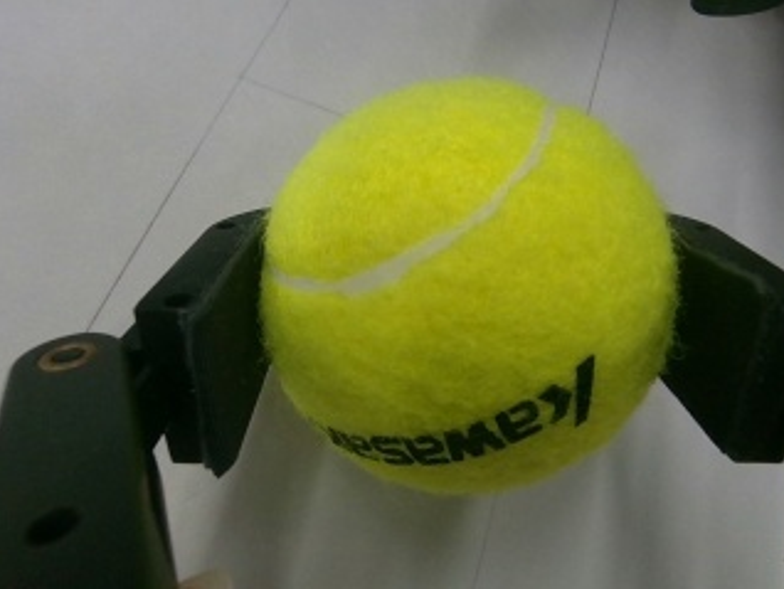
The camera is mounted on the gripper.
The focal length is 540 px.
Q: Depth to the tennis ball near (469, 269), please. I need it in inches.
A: 2.3 in
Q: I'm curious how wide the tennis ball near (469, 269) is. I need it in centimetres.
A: 5.5 cm
